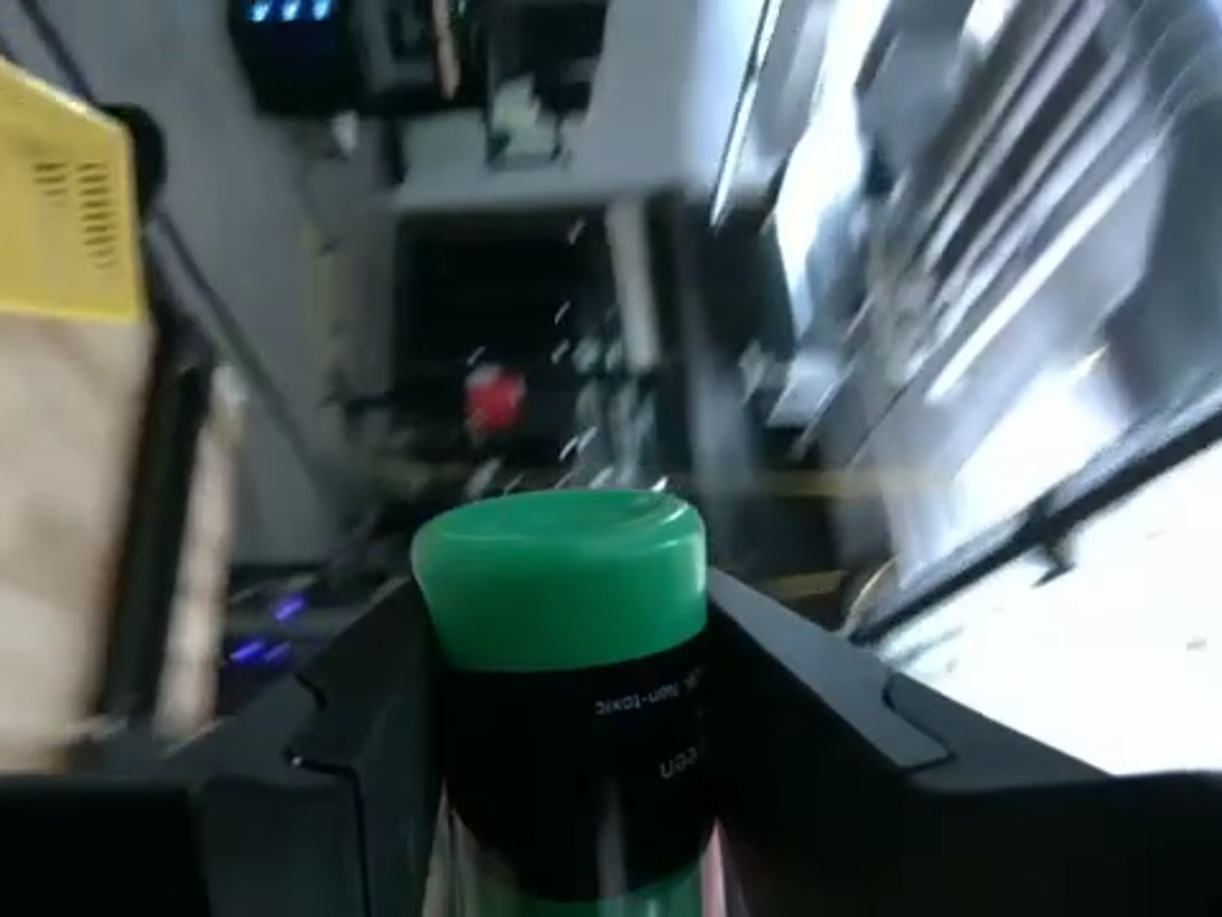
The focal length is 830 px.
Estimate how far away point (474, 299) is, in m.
5.056
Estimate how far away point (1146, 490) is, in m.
1.692
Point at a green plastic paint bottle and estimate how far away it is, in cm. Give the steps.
Pixel: (558, 571)
Edges: (445, 708), (699, 702)
Size in the image = sqrt((699 - 445)**2 + (708 - 702)**2) = 254 px
Physical size ~ 2.7 cm
Depth = focal length * physical size / size in the image = 830 * 2.7 / 254 = 8.8 cm
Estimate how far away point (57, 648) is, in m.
0.497
